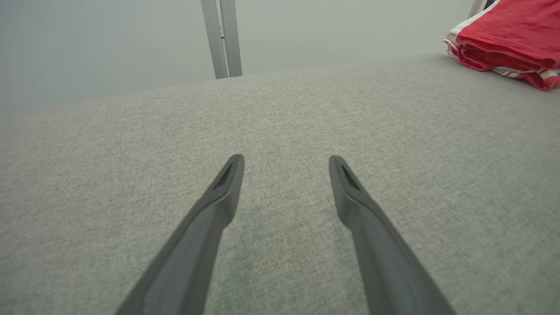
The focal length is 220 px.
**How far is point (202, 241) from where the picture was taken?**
0.063 m

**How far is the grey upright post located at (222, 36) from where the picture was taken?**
0.553 m

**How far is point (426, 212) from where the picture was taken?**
0.125 m

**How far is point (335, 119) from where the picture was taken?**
0.200 m

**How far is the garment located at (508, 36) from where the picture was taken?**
0.300 m

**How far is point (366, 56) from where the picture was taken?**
0.754 m

